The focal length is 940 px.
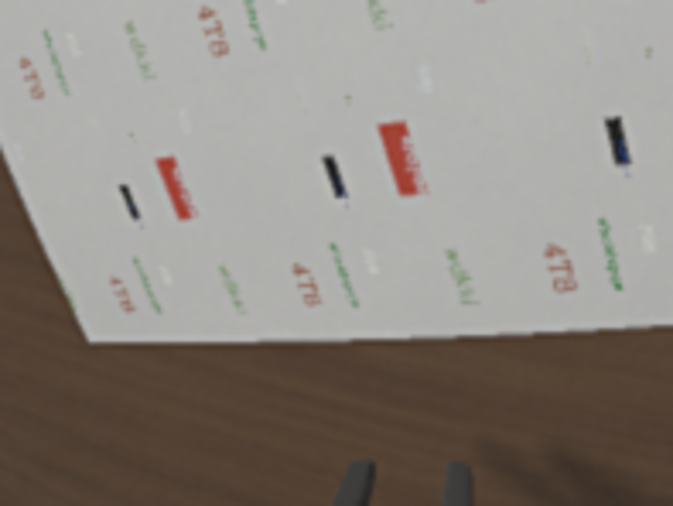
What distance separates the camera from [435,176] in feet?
0.537

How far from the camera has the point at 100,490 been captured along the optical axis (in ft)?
0.902

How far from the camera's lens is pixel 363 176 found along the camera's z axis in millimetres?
171

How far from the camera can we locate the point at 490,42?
14.6 centimetres

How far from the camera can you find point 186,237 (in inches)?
7.89

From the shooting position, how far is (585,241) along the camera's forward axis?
0.156 metres
